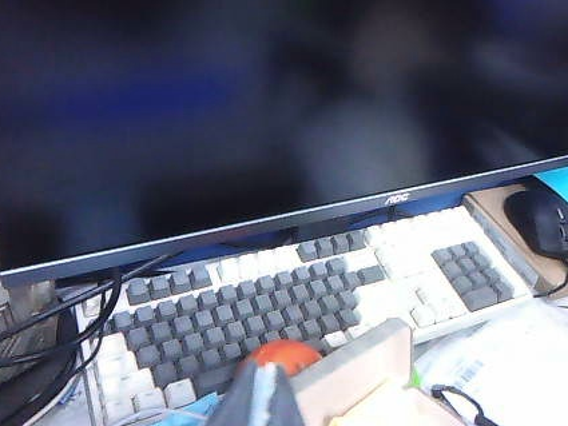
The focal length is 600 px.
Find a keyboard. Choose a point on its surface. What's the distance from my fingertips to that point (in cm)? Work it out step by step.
Where the fingertips would meet: at (263, 371), depth ≈ 9.5 cm
Keyboard: at (182, 327), depth ≈ 53.9 cm
Ahead = object depth - fingertip depth = 53.9 - 9.5 = 44.4 cm
Right of the fingertips ≈ -11.5 cm
Down from the fingertips ≈ 13.9 cm
Straight-line distance = √(ahead² + right² + down²) = √(44.4² + (-11.5)² + 13.9²) = 47.9 cm
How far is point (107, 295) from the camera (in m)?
0.551
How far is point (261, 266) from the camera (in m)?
0.608
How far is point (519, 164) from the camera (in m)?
0.589
